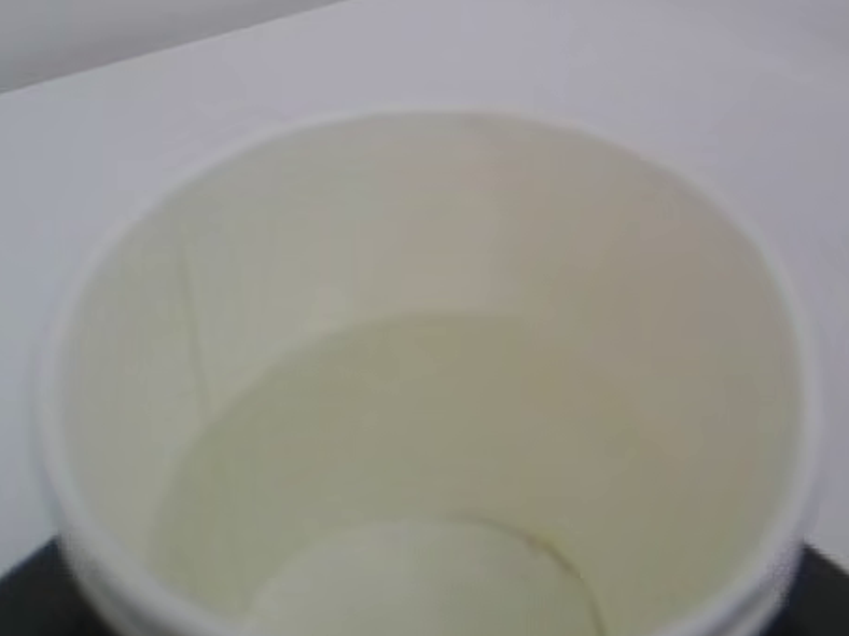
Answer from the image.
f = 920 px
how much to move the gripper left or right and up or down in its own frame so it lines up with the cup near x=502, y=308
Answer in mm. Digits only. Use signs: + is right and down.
12, -24
